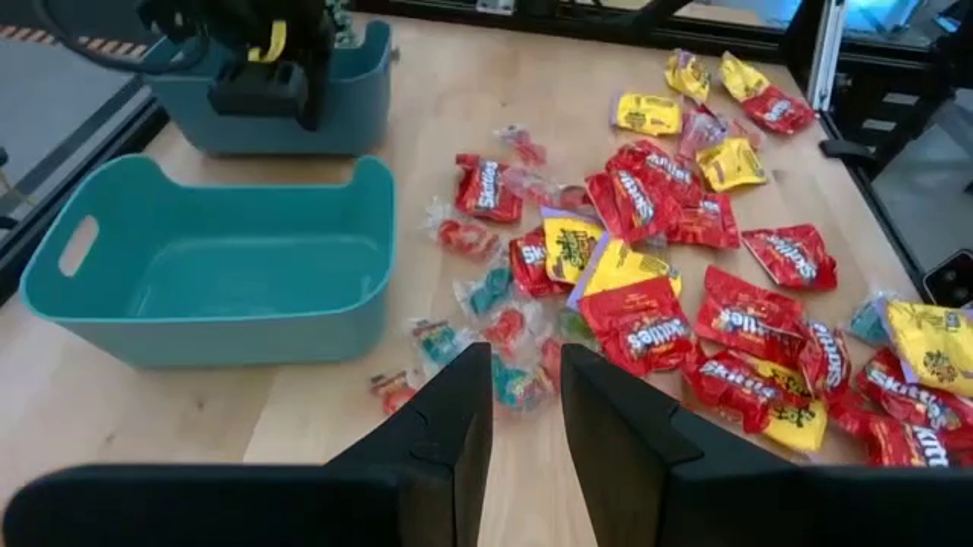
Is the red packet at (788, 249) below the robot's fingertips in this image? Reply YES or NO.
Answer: NO.
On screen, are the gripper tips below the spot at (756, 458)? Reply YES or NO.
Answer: NO.
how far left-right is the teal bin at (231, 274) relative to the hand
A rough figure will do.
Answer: Probably 8 inches to the left.
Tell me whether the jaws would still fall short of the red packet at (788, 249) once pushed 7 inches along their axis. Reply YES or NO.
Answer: YES
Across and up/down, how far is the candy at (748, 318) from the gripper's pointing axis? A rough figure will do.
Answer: In the gripper's own frame, pointing the fingers straight at the candy at (748, 318) calls for a shift of 7 inches to the right and 4 inches down.
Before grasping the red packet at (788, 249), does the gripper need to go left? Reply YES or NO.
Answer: NO
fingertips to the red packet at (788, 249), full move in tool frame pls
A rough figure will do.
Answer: It's 10 inches to the right, 3 inches down and 13 inches forward.
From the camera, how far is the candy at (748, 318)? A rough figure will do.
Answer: That's 15 inches.
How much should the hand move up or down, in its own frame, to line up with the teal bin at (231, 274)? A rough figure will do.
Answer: The up/down move of the end effector in its own frame that lines it up with the teal bin at (231, 274) is 3 inches down.
